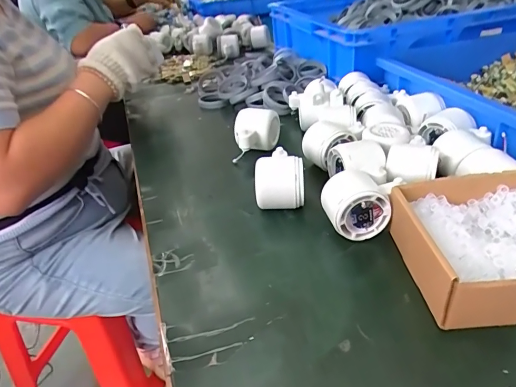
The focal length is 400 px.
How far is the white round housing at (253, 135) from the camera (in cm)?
56.7
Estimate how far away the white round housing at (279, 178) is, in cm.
46.4
